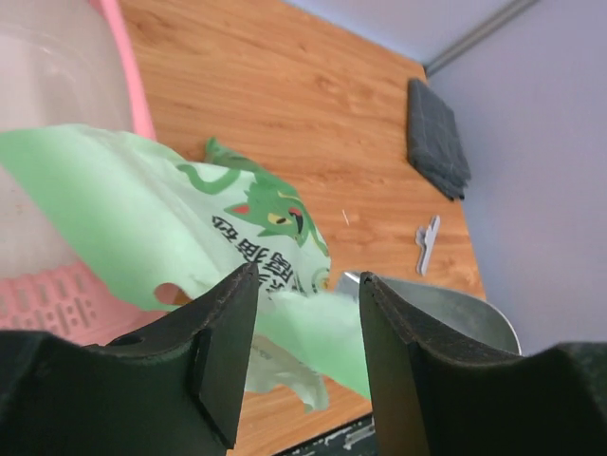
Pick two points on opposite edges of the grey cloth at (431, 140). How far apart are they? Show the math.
Physical size ≈ 28.0 cm
Opposite edges: (414, 80), (448, 197)
Apparent size = √((448 − 414)² + (197 − 80)²) = 122 px
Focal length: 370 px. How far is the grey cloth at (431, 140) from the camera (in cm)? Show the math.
Depth = focal length × physical size ÷ apparent size = 370 × 28.0 ÷ 122 = 84.9 cm
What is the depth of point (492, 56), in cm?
85.2
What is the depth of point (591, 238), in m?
0.700
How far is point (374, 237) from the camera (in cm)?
64.0
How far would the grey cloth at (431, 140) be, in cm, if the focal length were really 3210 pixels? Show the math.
Depth = focal length × physical size ÷ apparent size = 3210 × 28.0 ÷ 122 = 736.7 cm
